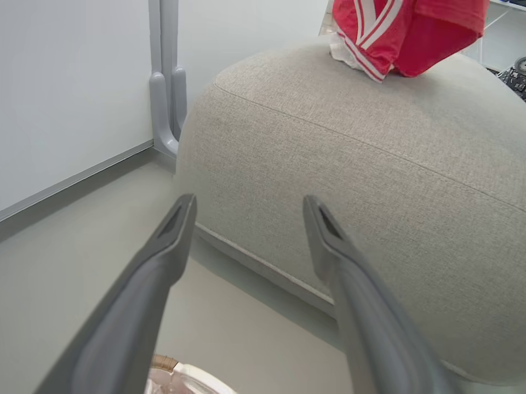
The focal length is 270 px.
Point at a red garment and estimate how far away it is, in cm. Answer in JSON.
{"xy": [403, 34], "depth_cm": 31.5}
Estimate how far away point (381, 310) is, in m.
0.061
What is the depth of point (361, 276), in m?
0.069
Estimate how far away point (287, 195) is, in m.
0.314
